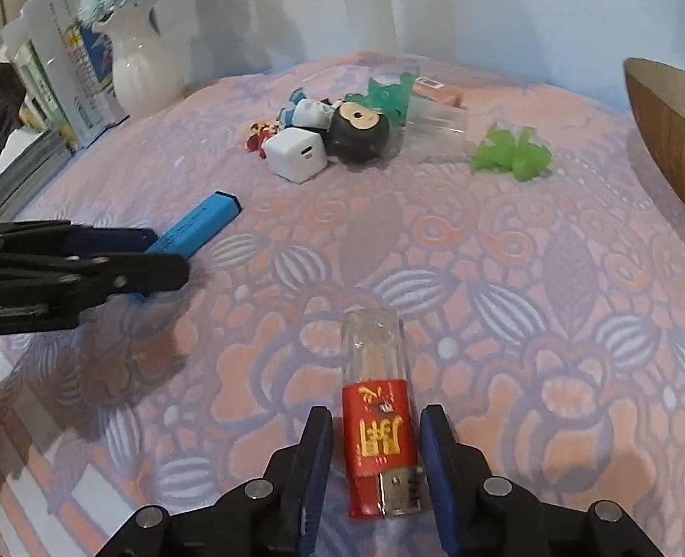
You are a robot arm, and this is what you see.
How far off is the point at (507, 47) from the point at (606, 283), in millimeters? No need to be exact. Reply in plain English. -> 337 mm
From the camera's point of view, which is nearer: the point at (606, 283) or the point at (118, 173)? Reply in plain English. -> The point at (606, 283) is the nearer one.
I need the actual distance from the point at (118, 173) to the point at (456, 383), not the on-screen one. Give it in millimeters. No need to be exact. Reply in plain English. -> 350 mm or so.
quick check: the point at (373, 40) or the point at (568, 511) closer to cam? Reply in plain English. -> The point at (568, 511) is nearer.
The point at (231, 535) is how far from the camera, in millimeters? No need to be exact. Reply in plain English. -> Roughly 57 mm from the viewpoint.
